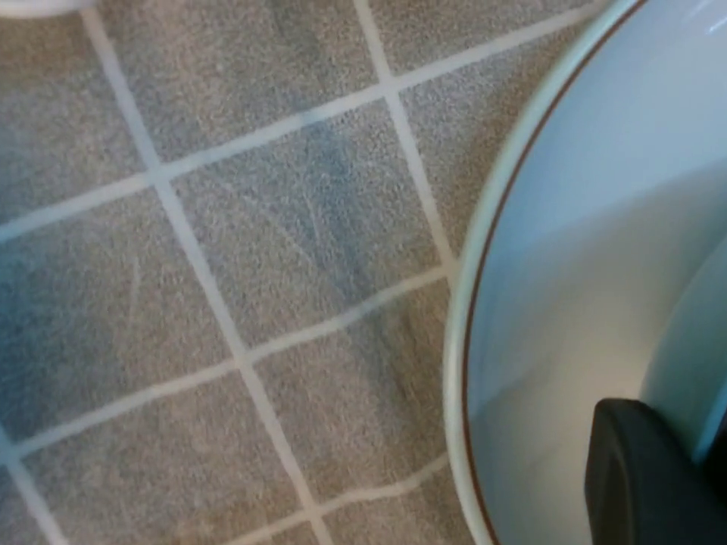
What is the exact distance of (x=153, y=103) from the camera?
0.122 meters

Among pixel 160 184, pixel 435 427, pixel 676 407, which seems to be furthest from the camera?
pixel 435 427

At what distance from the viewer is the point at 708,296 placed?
10.8cm

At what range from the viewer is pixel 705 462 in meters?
0.096

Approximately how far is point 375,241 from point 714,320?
0.062 m

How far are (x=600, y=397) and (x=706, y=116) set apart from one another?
59 millimetres

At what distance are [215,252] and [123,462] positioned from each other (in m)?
0.044

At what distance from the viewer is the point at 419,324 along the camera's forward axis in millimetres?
141

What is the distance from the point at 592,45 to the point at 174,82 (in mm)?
75

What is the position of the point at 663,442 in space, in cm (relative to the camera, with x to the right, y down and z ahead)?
(4.4, 2.5, 9.9)

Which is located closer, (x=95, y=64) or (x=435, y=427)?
(x=95, y=64)

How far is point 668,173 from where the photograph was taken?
0.132 metres

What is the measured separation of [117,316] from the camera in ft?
0.417

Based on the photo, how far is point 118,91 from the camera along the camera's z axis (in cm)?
12.0

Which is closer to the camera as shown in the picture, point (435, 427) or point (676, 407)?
point (676, 407)

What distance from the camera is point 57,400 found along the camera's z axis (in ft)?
0.418

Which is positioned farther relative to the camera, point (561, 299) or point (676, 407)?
point (561, 299)

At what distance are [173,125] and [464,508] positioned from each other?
9.3cm

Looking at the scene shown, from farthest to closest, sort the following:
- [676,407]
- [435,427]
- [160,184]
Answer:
[435,427], [160,184], [676,407]

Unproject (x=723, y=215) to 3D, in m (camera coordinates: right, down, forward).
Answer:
(0.073, -0.012, 0.137)

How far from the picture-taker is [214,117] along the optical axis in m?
0.124

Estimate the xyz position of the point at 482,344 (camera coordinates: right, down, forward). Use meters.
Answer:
(0.023, 0.014, 0.131)

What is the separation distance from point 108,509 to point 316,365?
4.8 centimetres
